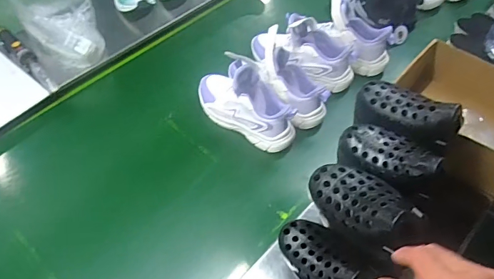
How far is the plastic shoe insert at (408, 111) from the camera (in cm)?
61.4
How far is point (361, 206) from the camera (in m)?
0.451
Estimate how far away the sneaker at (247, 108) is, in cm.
79.3
